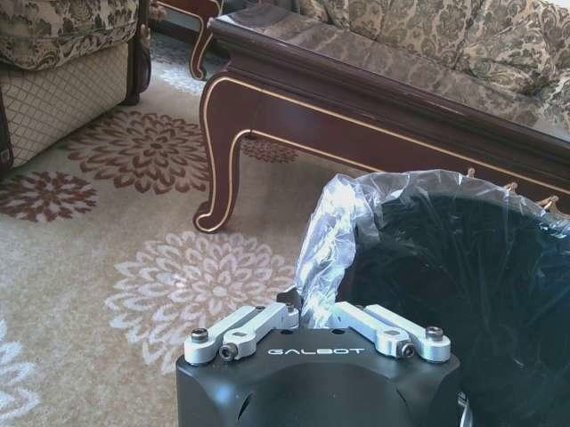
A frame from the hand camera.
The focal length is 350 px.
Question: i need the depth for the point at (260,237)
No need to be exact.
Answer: 97 cm.

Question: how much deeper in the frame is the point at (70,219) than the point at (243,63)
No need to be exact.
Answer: 13 cm.

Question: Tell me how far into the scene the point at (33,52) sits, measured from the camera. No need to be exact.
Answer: 73 cm.

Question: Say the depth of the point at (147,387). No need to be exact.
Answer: 57 cm.

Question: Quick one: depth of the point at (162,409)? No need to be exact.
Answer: 55 cm.

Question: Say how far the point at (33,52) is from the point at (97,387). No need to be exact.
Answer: 68 cm.

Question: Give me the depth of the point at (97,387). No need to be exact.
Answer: 55 cm.

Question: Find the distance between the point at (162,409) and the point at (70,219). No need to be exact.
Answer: 51 cm.

